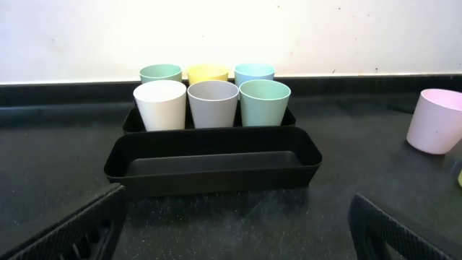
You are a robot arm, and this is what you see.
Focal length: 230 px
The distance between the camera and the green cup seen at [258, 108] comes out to 33.0 centimetres.
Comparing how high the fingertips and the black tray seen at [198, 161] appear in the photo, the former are lower.
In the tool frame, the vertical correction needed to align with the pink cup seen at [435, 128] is 7.5 centimetres down.
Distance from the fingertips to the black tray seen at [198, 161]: 24.5 centimetres.
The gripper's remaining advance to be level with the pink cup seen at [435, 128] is 25.3 centimetres.
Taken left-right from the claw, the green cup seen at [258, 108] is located 3.1 centimetres right.
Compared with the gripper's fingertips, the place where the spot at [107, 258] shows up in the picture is lower.
